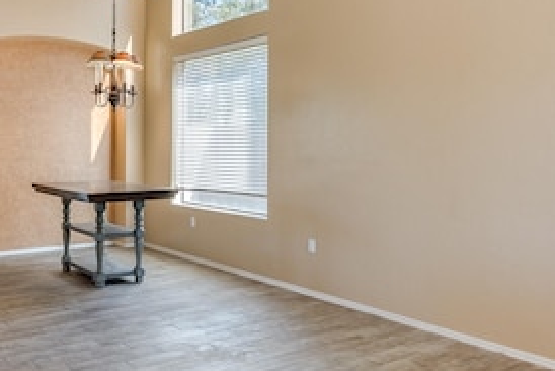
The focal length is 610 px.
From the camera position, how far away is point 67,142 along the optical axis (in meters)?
7.45

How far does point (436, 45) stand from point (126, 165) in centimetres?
449

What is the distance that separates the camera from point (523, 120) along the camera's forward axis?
389cm

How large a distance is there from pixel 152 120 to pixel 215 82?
4.26 ft

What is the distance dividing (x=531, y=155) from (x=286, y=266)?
2.50 m

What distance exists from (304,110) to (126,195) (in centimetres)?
174

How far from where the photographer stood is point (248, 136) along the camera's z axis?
240 inches

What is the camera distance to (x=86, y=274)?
5.94 metres

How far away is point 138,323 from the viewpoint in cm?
455

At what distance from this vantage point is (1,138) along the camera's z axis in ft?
22.8

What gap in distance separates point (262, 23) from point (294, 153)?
1.34 metres

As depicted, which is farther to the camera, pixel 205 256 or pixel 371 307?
pixel 205 256

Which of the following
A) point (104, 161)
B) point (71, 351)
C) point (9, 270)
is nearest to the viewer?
point (71, 351)

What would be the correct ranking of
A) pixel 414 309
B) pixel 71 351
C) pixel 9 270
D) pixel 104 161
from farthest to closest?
1. pixel 104 161
2. pixel 9 270
3. pixel 414 309
4. pixel 71 351

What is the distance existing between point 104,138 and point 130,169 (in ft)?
2.02

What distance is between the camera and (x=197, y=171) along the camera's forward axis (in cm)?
685

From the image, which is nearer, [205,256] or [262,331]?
[262,331]

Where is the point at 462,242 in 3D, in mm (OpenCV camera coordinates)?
(1228, 363, 4263)

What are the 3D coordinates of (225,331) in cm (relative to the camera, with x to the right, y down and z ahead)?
(-39, 102, 443)

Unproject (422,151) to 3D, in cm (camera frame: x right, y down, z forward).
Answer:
(102, -26, 444)

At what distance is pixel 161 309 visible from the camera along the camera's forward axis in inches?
194

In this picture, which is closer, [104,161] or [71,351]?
[71,351]

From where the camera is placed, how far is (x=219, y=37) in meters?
6.30
